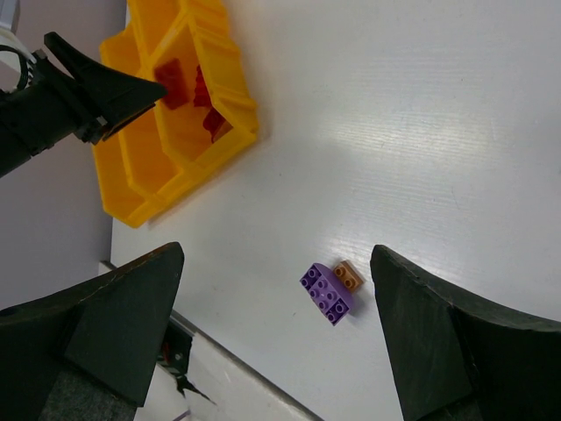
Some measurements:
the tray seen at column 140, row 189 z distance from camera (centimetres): 55.7
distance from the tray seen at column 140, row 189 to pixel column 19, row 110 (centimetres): 25.1
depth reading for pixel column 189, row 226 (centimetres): 58.5
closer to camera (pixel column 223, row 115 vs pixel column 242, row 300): pixel column 223, row 115
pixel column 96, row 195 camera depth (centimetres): 79.5
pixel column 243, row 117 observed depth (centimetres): 44.0
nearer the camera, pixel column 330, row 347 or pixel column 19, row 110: pixel column 19, row 110
